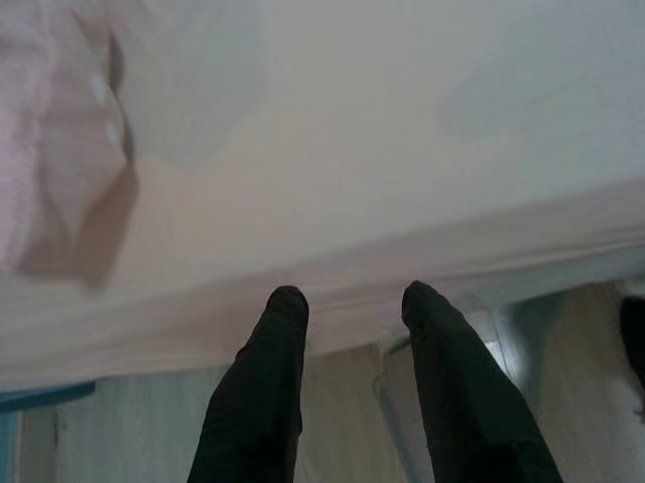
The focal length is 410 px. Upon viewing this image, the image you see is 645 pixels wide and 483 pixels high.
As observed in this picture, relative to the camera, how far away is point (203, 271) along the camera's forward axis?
20.6cm

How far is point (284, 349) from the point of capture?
0.245ft

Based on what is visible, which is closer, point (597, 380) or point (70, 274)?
point (70, 274)

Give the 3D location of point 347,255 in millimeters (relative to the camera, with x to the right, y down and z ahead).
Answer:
(10, 7, 192)

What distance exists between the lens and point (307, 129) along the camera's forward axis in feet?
0.675

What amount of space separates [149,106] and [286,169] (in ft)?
0.308

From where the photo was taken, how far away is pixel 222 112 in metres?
0.220

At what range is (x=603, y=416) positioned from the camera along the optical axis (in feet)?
1.645

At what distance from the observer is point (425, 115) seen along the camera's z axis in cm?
19.1

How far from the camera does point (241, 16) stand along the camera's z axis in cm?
23.2

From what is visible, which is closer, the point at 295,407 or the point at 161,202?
the point at 295,407

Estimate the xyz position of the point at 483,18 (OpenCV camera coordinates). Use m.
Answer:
(0.076, -0.105, 0.194)

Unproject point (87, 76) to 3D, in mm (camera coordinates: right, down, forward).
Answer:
(-95, -65, 163)

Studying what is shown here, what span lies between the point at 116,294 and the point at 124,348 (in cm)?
4.9

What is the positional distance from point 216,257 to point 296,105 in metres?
0.087

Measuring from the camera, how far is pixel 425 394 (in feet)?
0.272

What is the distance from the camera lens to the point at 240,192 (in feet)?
0.681

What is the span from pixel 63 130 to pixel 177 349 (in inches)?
6.13

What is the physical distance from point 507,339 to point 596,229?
0.423 m

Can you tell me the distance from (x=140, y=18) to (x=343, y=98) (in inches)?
5.68

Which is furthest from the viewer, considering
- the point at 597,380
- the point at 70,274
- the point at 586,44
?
the point at 597,380

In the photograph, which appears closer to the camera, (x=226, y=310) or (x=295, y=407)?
(x=295, y=407)

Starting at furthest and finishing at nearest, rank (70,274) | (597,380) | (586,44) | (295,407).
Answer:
(597,380), (70,274), (586,44), (295,407)
